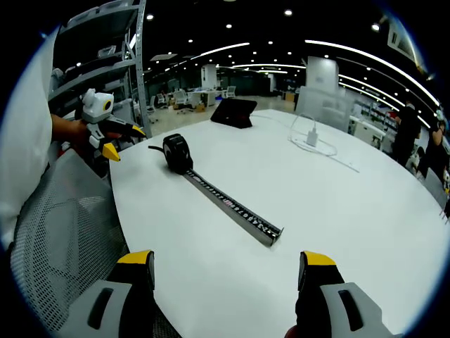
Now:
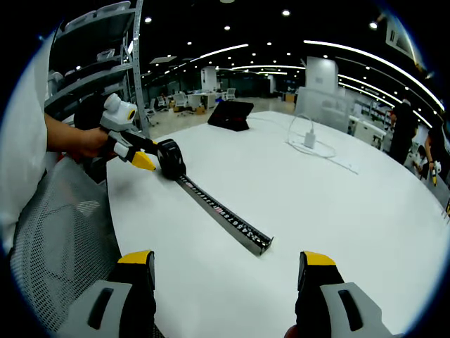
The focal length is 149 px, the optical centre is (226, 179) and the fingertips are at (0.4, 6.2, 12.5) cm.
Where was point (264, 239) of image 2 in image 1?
[274, 230]
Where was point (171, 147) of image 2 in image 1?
[178, 142]
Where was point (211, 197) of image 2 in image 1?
[220, 191]
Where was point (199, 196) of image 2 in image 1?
[207, 189]
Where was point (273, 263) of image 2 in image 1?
[279, 257]
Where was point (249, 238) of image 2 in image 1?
[260, 229]
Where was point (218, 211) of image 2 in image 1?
[228, 204]
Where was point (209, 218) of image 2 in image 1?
[219, 211]
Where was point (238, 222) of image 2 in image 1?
[248, 214]
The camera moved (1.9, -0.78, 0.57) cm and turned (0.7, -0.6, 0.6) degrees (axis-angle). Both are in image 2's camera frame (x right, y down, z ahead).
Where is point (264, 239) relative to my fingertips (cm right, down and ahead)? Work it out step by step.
In image 1: (274, 230)
Lens distortion: too large to triangulate
Depth by eye ≈ 19.0 cm
Right of the camera ≈ 5.2 cm
Down from the camera ≈ 8.3 cm
From the fingertips = (right, down, depth) − fingertips = (5.2, 8.3, 19.0) − (0.4, 6.2, 12.5) = (4.8, 2.1, 6.5) cm
If I closed now, would that point be between the fingertips? no
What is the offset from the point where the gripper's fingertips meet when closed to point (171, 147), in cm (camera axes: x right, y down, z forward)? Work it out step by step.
In image 1: (178, 142)
Lens distortion: small
With the camera's turn undone = (178, 142) rotated by (-0.7, 0.6, -0.6) degrees = (179, 145)
Parallax in x = 179 − 171 = 8 px, too small to triangulate
Depth by eye ≈ 31.0 cm
Right of the camera ≈ -12.3 cm
Down from the camera ≈ -7.1 cm
From the fingertips = (right, down, depth) − fingertips = (-12.3, -7.1, 31.0) − (0.4, 6.2, 12.5) = (-12.7, -13.3, 18.5) cm
If I closed now, would that point be between the fingertips? no
